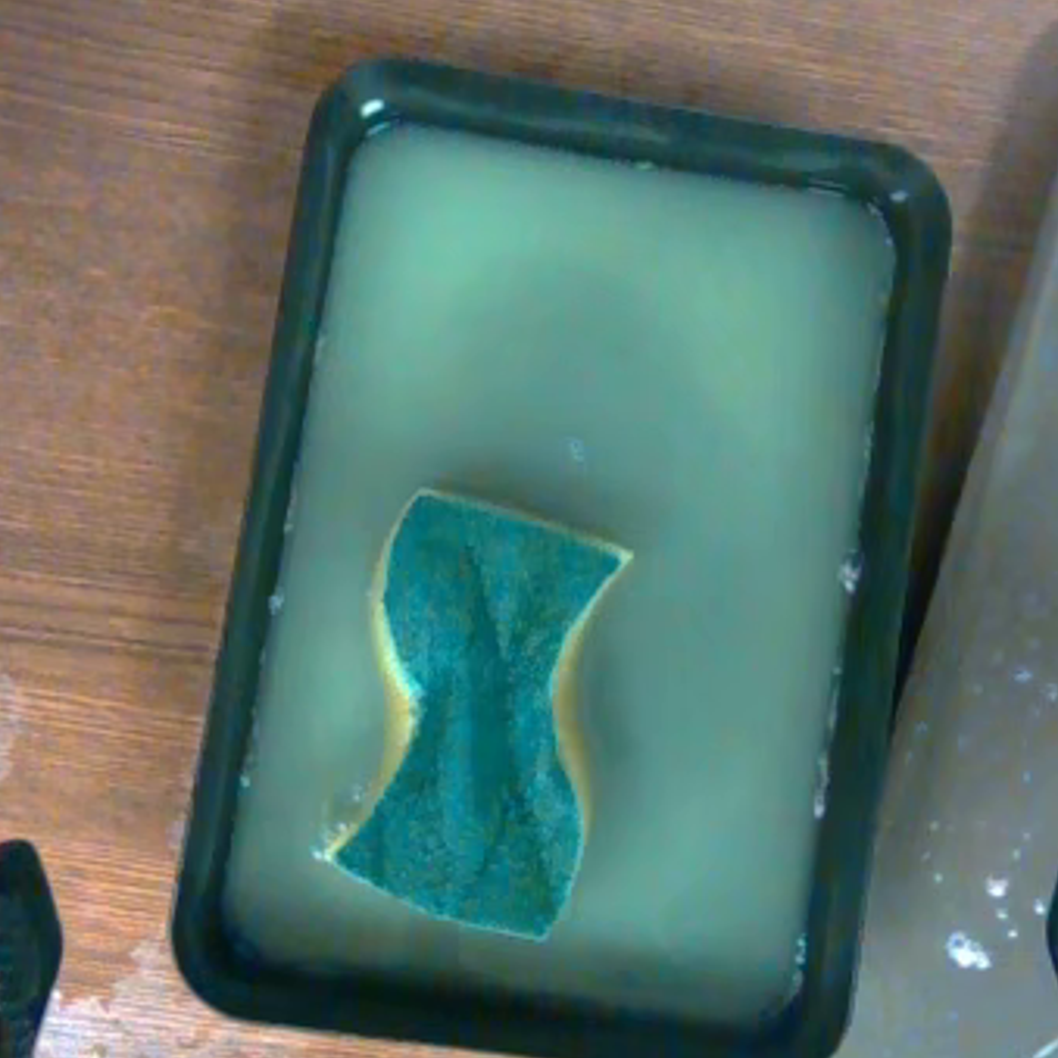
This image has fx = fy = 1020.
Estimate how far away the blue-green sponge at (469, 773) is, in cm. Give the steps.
True span ≈ 11.5 cm
Opposite edges: (440, 918), (523, 515)
Span in pixels = √((523 - 440)² + (918 - 515)²) = 411 px
Distance = focal length × true span / span in pixels = 1020 × 11.5 / 411 = 28.5 cm
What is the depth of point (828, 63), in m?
0.341
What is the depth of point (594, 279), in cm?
32.1
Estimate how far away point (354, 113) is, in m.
0.298
